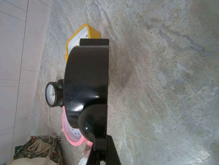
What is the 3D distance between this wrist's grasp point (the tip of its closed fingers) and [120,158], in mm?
153

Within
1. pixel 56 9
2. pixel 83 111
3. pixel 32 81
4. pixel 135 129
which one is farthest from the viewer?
pixel 32 81

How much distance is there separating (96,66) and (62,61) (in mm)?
307

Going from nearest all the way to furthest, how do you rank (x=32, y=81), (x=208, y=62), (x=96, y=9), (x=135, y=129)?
1. (x=208, y=62)
2. (x=135, y=129)
3. (x=96, y=9)
4. (x=32, y=81)

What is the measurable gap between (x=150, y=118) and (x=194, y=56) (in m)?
0.110

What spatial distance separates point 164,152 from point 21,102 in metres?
0.720

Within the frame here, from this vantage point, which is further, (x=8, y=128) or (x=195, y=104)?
(x=8, y=128)

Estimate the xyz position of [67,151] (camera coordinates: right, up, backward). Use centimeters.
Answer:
(-15.6, -23.6, -31.9)

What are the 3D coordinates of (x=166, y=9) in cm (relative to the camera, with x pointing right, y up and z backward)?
(9.4, 11.1, -16.2)

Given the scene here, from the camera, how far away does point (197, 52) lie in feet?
0.459

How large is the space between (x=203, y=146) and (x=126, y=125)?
0.115 meters

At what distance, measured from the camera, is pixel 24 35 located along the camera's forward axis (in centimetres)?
40.1

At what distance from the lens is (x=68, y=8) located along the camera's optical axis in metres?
0.317

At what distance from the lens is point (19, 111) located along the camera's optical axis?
0.535 meters

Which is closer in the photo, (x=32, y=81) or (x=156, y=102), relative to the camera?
(x=156, y=102)

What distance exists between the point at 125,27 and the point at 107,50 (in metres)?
0.137

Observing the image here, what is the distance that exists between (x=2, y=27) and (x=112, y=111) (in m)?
0.520

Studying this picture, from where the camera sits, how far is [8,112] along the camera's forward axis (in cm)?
49.4

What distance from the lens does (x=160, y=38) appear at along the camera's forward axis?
166 millimetres

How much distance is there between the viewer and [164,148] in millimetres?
157

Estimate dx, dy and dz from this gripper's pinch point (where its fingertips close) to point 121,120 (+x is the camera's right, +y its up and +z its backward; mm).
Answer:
(30, -24, -110)

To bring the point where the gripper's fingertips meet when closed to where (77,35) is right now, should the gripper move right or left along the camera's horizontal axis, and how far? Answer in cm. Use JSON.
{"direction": "left", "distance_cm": 8.1}

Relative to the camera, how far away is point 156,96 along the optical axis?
0.544 feet

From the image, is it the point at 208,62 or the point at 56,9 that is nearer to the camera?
the point at 208,62

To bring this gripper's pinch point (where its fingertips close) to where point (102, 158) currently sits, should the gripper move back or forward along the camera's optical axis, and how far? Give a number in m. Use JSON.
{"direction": "back", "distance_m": 0.025}

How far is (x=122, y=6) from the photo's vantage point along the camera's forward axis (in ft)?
0.674

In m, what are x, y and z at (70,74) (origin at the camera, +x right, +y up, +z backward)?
(-0.035, 0.006, -0.081)
